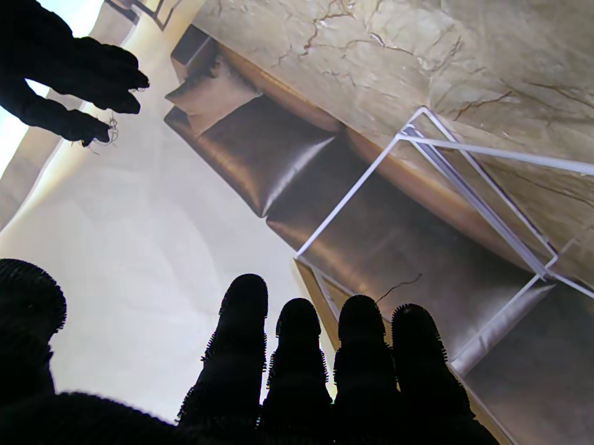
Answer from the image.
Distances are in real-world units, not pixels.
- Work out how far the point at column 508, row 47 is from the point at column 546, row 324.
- About 38.1 centimetres.
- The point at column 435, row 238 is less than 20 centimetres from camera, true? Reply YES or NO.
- NO.
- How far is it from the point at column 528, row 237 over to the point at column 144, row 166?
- About 72.5 centimetres.
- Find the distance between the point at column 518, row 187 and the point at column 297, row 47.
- About 30.1 centimetres.
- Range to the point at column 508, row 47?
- About 15.4 centimetres.
